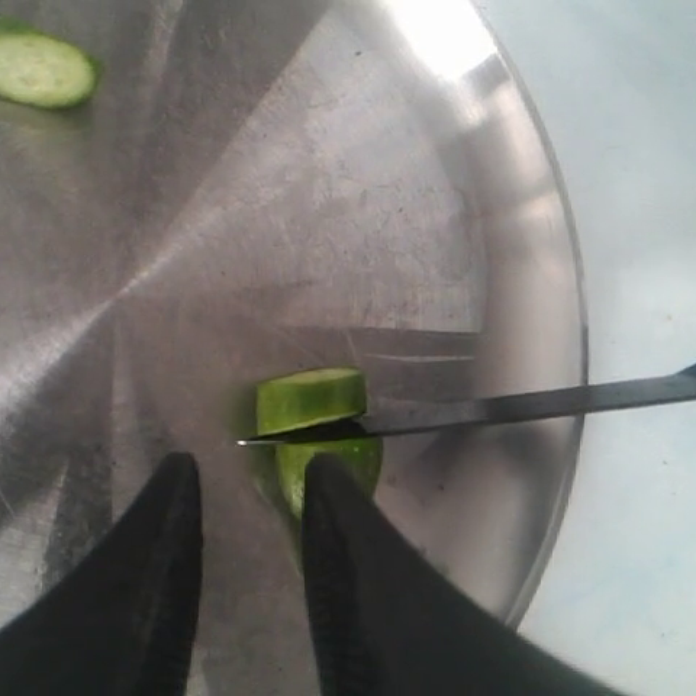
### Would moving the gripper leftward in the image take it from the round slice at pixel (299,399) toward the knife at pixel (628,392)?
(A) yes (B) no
B

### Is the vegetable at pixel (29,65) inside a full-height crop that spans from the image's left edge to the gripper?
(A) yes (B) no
A

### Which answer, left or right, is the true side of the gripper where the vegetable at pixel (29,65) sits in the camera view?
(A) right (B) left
B

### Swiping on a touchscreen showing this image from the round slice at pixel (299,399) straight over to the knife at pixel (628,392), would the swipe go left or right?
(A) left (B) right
B

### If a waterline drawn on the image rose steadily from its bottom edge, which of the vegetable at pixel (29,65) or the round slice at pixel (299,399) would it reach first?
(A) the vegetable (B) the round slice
B

